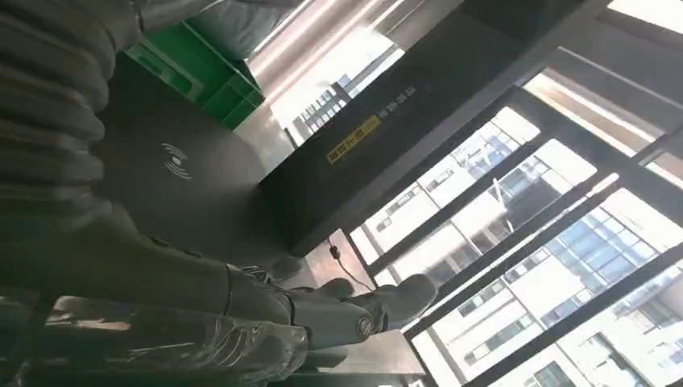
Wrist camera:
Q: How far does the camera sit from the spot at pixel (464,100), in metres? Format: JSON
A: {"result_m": 0.44}
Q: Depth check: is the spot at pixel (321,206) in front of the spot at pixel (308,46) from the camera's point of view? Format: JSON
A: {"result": true}
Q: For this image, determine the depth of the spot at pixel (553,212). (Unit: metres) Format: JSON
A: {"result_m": 2.58}
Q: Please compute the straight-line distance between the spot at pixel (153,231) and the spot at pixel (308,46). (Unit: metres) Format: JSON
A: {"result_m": 3.97}
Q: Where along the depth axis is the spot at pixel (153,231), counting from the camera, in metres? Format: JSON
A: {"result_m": 0.28}
